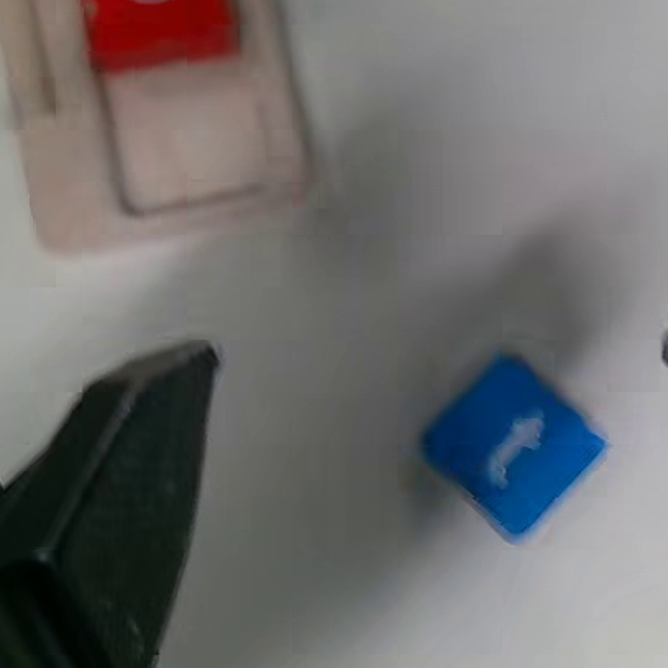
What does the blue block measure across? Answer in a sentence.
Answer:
The width of the blue block is 3.2 cm.
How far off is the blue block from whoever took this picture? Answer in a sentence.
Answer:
The distance between the lens and the blue block is 14.9 cm.
